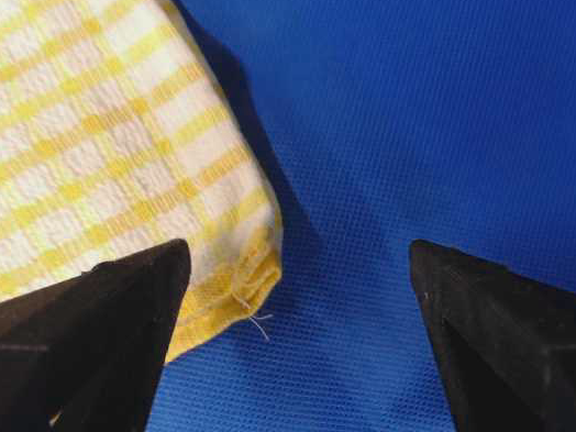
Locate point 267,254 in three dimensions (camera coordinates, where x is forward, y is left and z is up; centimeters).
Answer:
(18.9, 0.5, -1.0)

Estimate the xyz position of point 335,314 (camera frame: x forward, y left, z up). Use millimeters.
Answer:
(195, -13, -27)

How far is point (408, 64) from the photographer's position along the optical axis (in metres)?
0.208

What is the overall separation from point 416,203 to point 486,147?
0.026 m

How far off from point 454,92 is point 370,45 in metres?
0.028

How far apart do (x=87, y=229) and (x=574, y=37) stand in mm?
149

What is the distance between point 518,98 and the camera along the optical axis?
0.670 feet

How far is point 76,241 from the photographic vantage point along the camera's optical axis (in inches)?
7.75

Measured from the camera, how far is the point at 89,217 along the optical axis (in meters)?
0.199

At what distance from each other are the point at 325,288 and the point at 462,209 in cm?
4.4

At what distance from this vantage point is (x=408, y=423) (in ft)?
0.619

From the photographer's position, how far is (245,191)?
0.640 feet

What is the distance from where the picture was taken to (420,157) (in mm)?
202

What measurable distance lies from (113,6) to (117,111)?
0.105ft

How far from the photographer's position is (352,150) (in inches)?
8.02

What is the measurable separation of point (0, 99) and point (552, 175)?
0.158 m

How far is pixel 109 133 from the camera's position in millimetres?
204

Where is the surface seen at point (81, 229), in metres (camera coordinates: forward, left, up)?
(0.198, 0.057, -0.004)
